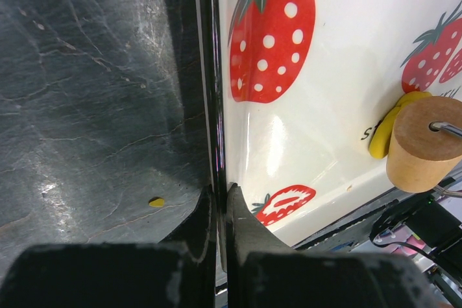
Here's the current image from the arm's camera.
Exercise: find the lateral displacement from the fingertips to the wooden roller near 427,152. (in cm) 12.4 centimeters to the right
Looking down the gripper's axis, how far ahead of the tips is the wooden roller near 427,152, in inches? About 1.1 inches
